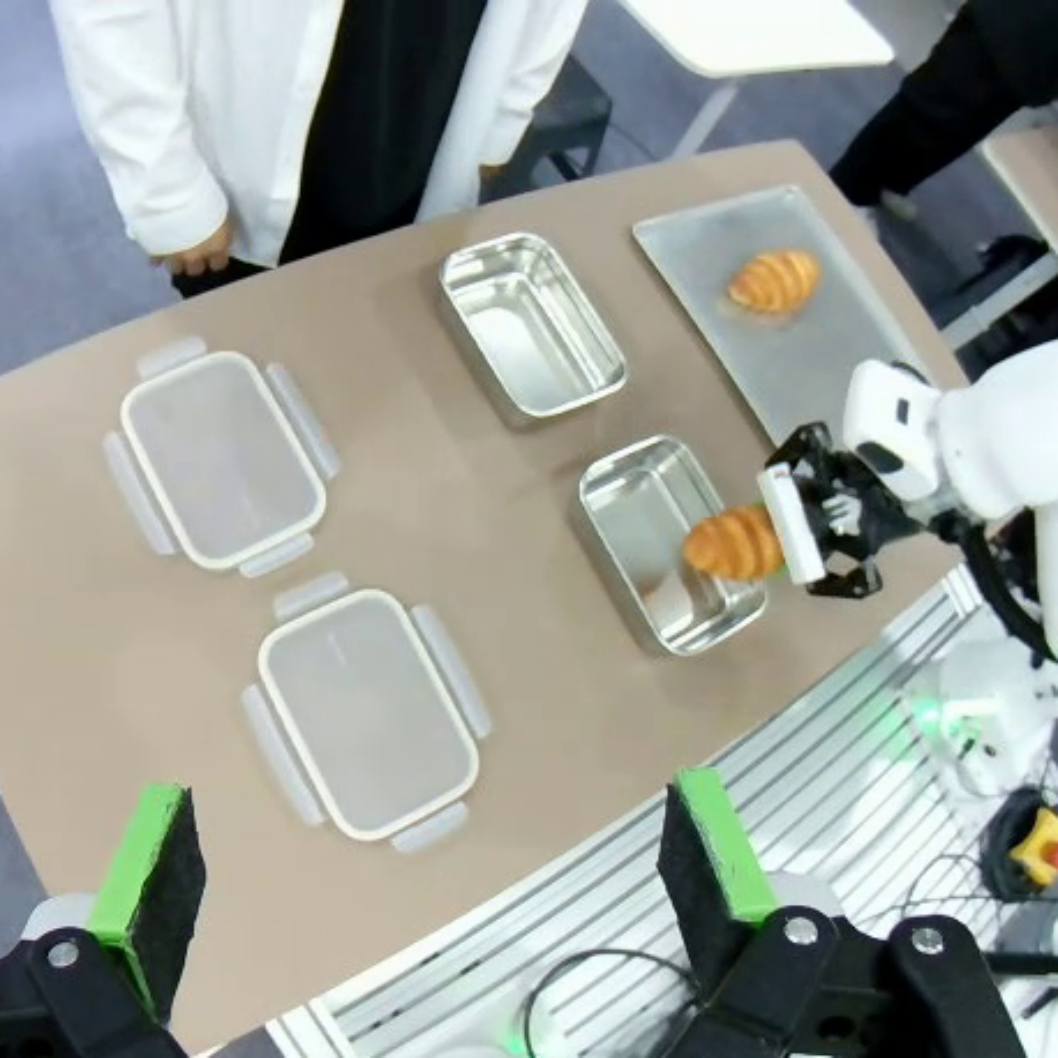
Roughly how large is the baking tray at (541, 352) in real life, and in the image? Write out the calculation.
Actual size ≈ 18.2 cm
Edges: (488, 244), (571, 409)
Size in the image = √((571 - 488)² + (409 - 244)²) = 185 px
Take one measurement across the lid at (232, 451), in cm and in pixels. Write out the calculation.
Actual size ≈ 13.0 cm
Edges: (154, 492), (287, 423)
Size in the image = √((287 - 154)² + (492 - 423)²) = 150 px
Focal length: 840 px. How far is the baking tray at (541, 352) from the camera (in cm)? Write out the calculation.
Distance = focal length × actual size / size in the image = 840 × 18.2 / 185 = 82.6 cm
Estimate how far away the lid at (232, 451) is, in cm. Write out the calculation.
Distance = focal length × actual size / size in the image = 840 × 13.0 / 150 = 72.8 cm
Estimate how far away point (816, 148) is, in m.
2.348
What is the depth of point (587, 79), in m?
1.596
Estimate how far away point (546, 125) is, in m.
1.521
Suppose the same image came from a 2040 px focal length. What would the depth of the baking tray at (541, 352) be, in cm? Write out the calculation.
Distance = focal length × actual size / size in the image = 2040 × 18.2 / 185 = 200.7 cm
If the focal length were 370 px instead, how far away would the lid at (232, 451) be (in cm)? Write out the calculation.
Distance = focal length × actual size / size in the image = 370 × 13.0 / 150 = 32.1 cm
